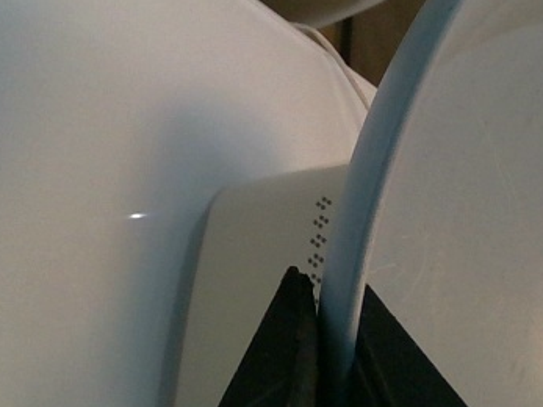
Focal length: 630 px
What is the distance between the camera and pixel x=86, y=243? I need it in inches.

17.4

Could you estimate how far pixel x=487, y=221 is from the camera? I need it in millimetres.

127

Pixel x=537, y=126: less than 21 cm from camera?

Yes

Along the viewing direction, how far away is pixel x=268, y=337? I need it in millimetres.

83

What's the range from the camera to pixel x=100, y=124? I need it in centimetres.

46.4

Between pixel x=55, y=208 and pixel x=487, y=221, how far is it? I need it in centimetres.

35.8

